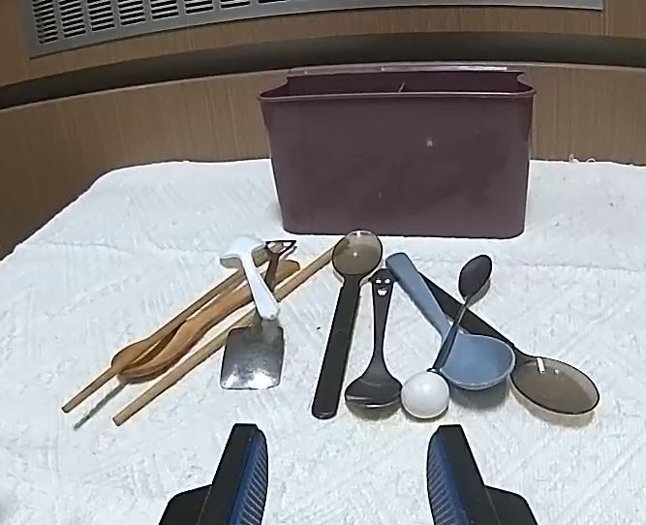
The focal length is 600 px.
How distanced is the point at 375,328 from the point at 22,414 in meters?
0.20

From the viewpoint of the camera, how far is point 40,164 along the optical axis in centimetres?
66.1

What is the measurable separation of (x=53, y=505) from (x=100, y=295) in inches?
7.33

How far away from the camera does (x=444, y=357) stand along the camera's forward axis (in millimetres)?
294

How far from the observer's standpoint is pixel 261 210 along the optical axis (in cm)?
49.0

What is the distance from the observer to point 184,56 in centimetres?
57.0

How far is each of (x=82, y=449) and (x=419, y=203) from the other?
26.7 cm

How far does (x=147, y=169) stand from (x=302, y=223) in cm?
25.7

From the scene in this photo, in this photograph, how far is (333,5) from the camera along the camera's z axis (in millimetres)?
506

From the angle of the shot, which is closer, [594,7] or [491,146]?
[491,146]

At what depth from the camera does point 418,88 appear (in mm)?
437

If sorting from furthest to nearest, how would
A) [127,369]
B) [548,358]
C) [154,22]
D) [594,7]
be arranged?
[154,22] → [594,7] → [127,369] → [548,358]

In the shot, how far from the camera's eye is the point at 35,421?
28.6 centimetres

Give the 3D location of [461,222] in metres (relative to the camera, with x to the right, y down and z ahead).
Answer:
(0.096, -0.028, 0.405)

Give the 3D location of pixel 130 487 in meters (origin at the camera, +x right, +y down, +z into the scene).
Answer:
(-0.086, 0.099, 0.241)

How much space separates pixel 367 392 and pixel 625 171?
0.36 meters

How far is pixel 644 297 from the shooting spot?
320 mm

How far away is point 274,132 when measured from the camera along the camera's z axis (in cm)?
41.0

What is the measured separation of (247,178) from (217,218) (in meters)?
0.08

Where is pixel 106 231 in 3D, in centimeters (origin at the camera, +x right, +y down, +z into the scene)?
(-18.7, -2.7, 49.1)

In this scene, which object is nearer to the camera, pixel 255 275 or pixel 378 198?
pixel 255 275

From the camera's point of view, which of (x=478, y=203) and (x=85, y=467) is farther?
(x=478, y=203)

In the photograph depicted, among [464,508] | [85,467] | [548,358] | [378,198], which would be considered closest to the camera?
[464,508]
